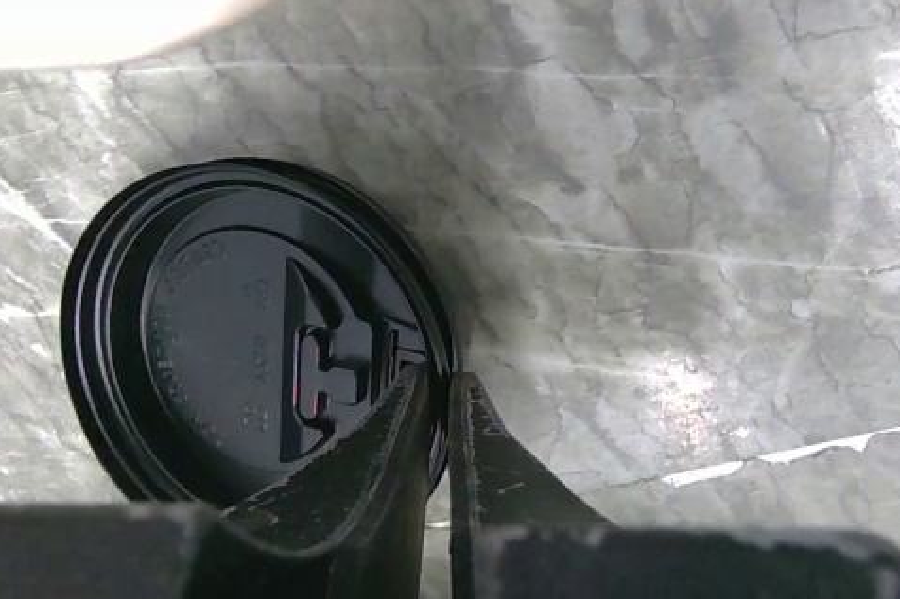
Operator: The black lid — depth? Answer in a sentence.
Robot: I'd say 165 mm.
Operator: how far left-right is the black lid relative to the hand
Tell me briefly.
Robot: Around 44 mm left.
